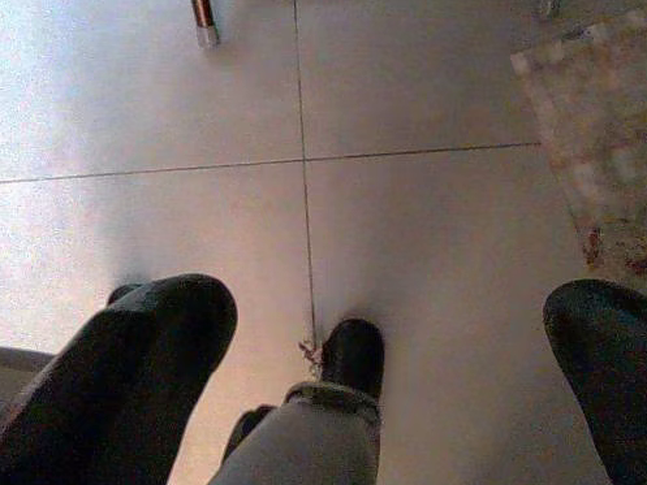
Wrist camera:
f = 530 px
Is point (370, 53) nearer the camera than point (583, 325) is? True or false?
False
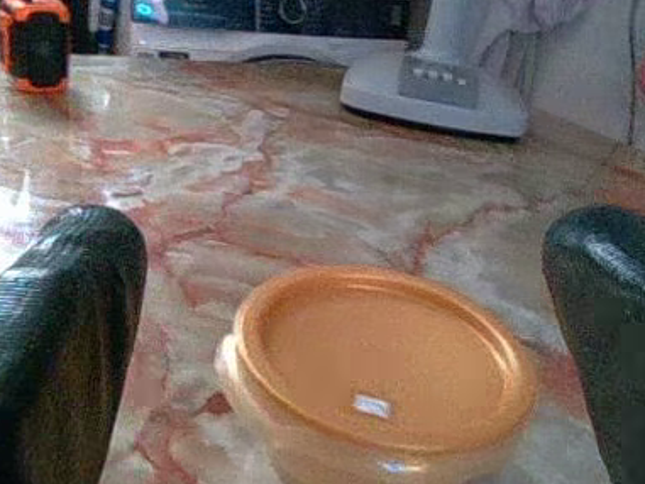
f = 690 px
Is point (38, 14) nearer the camera than the orange lidded container at (376, 383) is? True or false?
False
